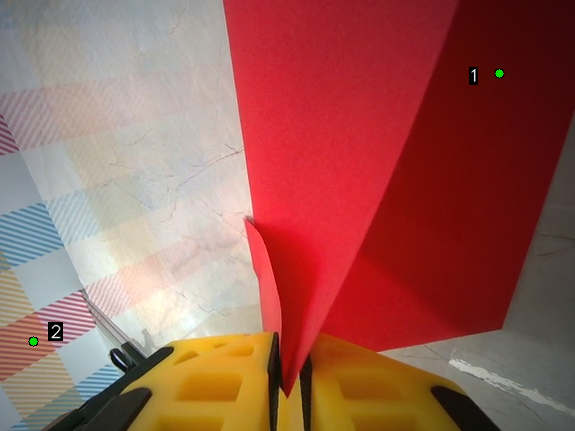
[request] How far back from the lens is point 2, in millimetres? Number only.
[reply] 611
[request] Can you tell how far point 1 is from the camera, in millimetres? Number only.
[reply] 67
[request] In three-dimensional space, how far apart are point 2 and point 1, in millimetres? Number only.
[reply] 765
